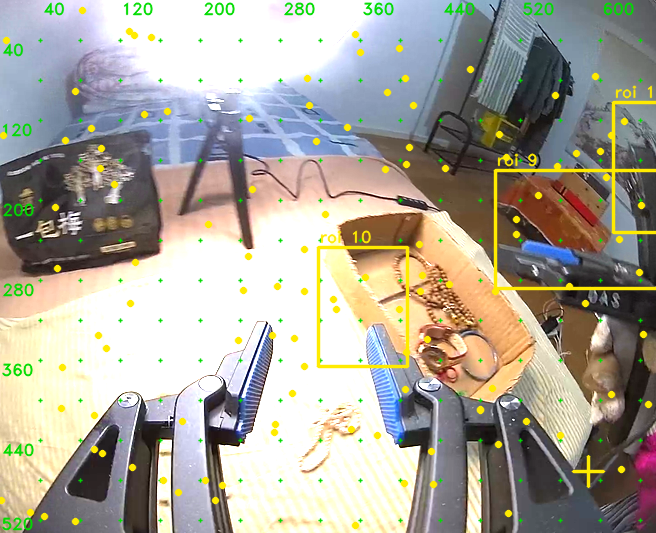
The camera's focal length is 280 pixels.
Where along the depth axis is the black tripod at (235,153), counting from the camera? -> 12.0 inches
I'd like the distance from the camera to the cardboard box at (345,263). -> 11.7 inches
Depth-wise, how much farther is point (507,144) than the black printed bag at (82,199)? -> 62.1 inches
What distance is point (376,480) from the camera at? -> 7.7 inches
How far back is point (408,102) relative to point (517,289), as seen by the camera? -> 29.7 inches
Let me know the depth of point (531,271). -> 5.9 inches
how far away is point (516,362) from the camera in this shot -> 10.9 inches
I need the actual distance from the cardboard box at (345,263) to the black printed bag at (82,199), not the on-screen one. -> 12.8 inches
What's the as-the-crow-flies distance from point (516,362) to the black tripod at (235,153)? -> 16.9 inches
